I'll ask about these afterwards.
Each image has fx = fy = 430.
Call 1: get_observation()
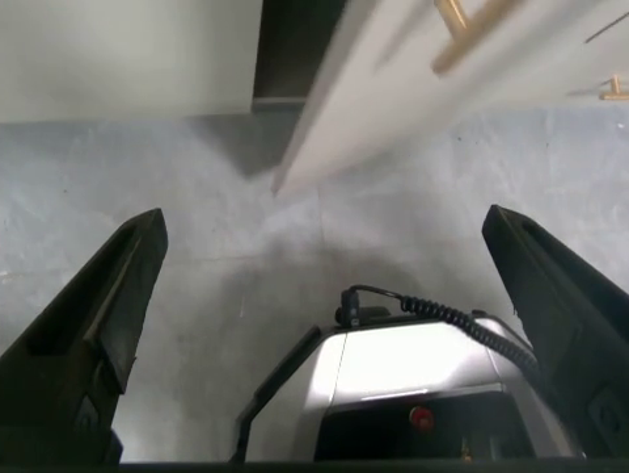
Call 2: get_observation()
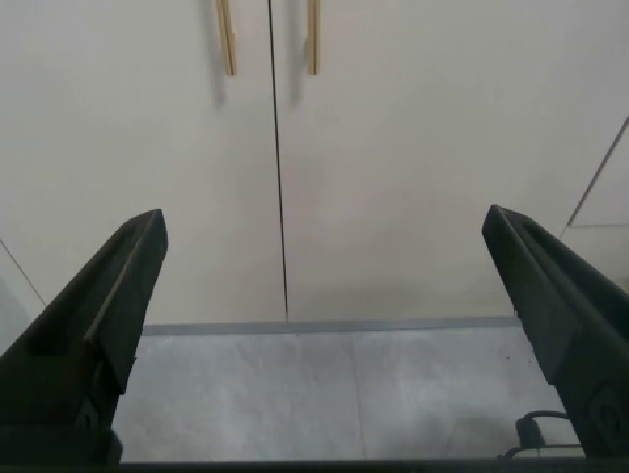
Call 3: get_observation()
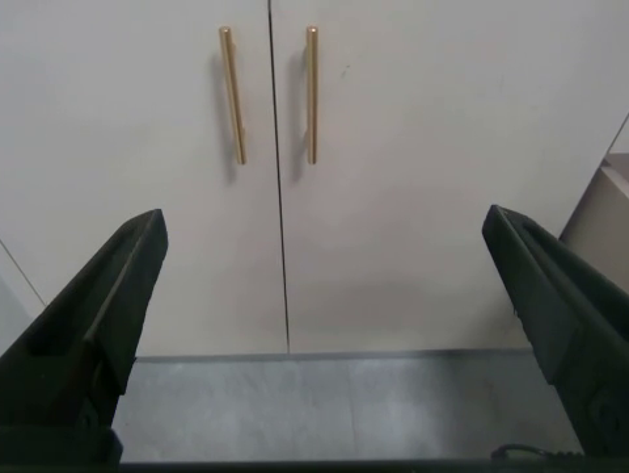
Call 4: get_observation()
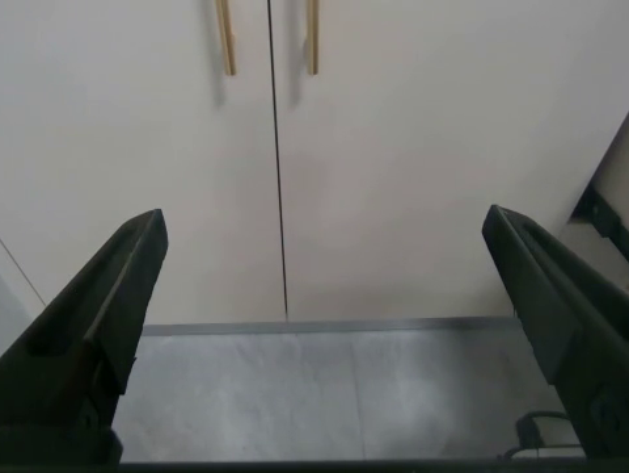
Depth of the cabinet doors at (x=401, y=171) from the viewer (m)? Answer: 0.514 meters
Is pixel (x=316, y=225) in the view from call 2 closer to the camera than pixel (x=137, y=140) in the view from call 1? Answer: yes
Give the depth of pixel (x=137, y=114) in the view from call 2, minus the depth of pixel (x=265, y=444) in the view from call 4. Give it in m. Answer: -0.231 meters
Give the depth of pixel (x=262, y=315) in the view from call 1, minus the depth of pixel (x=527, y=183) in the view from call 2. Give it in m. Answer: 0.190 meters
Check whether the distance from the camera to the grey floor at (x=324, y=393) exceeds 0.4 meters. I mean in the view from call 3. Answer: yes
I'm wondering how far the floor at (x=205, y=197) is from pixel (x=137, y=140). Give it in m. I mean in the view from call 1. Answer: 0.145 meters
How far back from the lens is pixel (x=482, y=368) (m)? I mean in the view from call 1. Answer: 0.544 meters
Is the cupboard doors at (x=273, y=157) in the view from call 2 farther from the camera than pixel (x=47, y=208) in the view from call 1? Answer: no
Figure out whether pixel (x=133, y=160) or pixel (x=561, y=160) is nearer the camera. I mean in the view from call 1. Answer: pixel (x=133, y=160)
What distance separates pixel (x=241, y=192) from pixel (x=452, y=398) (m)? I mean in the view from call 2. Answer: 0.510 meters
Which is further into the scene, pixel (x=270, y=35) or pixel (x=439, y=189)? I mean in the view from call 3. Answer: pixel (x=439, y=189)
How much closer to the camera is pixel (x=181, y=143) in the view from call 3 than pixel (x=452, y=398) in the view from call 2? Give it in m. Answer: 0.271 meters
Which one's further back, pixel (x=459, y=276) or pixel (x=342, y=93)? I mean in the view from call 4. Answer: pixel (x=459, y=276)
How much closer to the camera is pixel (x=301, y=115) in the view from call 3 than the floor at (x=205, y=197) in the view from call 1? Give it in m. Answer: 0.271 meters
